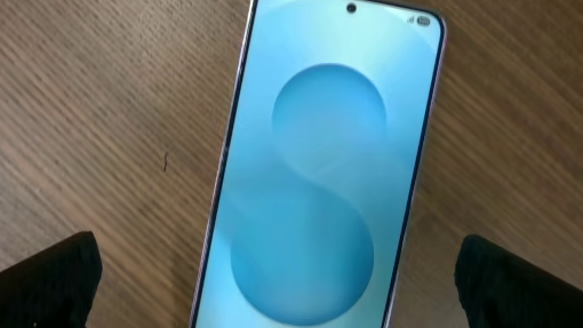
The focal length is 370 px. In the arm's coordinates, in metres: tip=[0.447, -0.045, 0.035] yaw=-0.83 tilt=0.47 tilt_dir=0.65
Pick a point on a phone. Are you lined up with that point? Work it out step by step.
Phone: at (341, 57)
Going straight down, the gripper lands at: (276, 214)
Error right in the image ≈ 0.024 m
Error up in the image ≈ 0.059 m
Image right, in the arm's axes = (cos(yaw), sin(yaw)) = (cos(-0.83), sin(-0.83)) = (0.675, -0.738)
Image up, in the arm's axes = (-sin(yaw), cos(yaw)) = (0.738, 0.675)
Move = error right × image right + error up × image up = 0.024 × (0.675, -0.738) + 0.059 × (0.738, 0.675) = (0.060, 0.022) m
Goal = tip + move = (0.447, -0.045) + (0.060, 0.022) = (0.507, -0.023) m
Length of the move = √(0.060² + 0.022²) = 0.064 m
Lined up (within 0.02 m)? 0.064 ≥ 0.02, so no
